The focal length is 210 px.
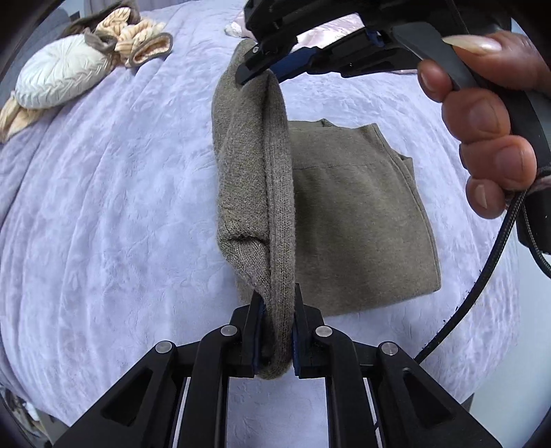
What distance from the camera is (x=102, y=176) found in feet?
0.84

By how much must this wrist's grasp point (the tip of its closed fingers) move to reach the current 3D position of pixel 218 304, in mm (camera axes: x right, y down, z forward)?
(-71, 47, 106)

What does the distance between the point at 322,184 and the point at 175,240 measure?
207 millimetres

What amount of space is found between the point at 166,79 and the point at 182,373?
0.52 metres

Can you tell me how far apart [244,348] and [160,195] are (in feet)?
0.89

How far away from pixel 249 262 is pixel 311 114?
12.99 inches

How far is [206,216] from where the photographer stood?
26.8cm

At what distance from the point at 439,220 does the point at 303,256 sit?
289 millimetres

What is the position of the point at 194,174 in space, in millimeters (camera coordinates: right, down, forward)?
(-121, -87, 282)

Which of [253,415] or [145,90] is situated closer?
[253,415]

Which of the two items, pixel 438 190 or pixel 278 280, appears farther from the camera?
pixel 438 190

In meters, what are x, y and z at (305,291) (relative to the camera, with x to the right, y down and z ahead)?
(0.030, 0.063, 0.231)

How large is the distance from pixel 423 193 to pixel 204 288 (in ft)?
1.30

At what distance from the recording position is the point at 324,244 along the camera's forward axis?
9.85 inches

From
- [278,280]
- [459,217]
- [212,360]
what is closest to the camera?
[212,360]

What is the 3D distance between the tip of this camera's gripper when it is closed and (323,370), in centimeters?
7.0

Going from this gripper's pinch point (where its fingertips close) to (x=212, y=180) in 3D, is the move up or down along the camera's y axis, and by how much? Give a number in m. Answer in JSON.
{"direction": "up", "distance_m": 0.112}

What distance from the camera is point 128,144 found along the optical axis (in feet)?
0.90

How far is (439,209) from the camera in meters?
0.32

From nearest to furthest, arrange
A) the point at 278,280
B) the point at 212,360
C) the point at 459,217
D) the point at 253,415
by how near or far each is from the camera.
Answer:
1. the point at 212,360
2. the point at 278,280
3. the point at 253,415
4. the point at 459,217

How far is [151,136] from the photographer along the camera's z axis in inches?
11.21

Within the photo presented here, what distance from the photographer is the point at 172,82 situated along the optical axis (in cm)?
32.6

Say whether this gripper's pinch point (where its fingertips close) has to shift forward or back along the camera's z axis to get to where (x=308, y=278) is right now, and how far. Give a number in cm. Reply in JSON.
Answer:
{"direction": "forward", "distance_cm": 10.6}

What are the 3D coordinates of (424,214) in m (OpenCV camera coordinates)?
(0.229, -0.032, 0.275)

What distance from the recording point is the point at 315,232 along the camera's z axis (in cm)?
25.4

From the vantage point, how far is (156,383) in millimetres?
45

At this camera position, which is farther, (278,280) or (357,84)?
(357,84)
